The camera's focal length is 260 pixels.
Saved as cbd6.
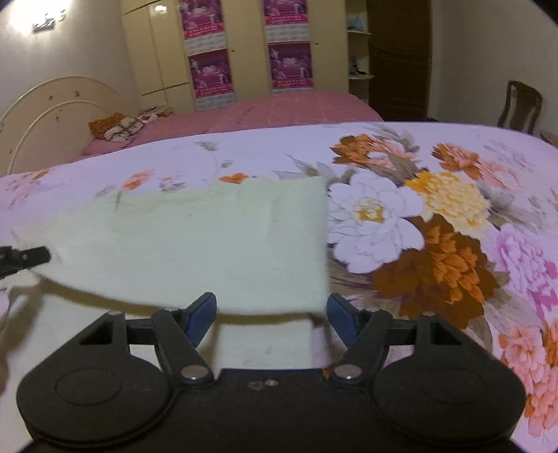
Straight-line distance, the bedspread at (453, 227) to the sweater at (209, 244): 9.4 inches.
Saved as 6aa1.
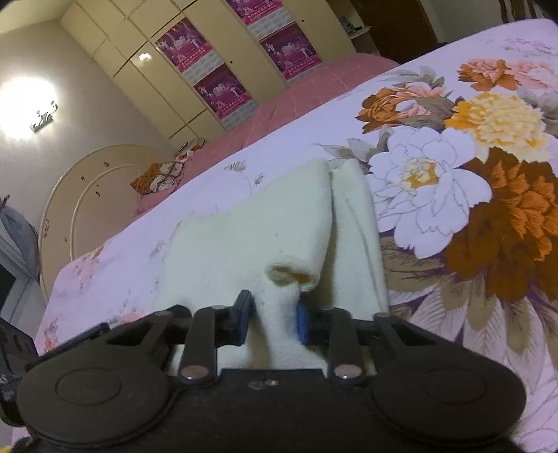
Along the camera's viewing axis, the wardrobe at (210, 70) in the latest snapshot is 79.7 inches out.
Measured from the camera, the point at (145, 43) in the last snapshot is 68.4 inches away.
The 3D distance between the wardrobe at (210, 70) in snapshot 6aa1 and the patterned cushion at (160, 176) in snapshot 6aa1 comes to 44.6 inches.
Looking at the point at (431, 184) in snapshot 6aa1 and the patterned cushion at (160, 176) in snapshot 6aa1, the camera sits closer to the point at (431, 184) in snapshot 6aa1.
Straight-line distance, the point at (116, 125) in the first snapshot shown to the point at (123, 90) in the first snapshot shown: 24.3 inches.
